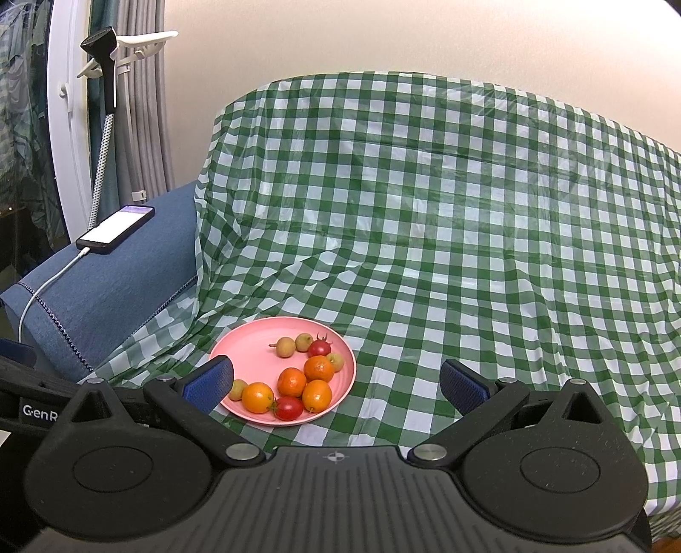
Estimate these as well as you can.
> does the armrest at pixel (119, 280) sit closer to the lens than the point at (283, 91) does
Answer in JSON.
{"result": true}
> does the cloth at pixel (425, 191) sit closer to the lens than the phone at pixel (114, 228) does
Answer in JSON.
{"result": false}
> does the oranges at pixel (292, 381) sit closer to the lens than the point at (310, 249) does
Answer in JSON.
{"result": true}
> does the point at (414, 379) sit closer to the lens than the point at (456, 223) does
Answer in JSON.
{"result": true}
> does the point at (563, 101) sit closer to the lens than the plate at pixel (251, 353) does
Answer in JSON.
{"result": false}
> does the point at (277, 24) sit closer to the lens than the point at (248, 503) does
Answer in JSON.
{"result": false}
